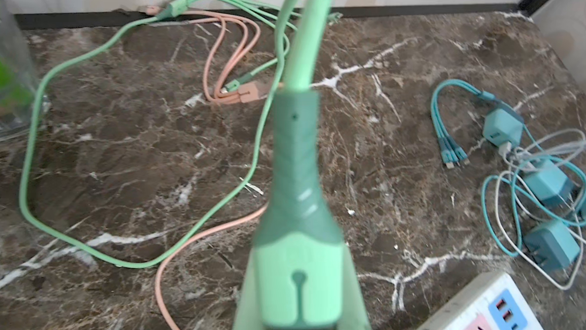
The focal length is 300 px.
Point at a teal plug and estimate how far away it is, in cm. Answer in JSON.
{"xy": [502, 121], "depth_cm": 38.9}
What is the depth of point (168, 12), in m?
0.331
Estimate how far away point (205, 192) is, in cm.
26.6
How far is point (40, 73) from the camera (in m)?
0.263
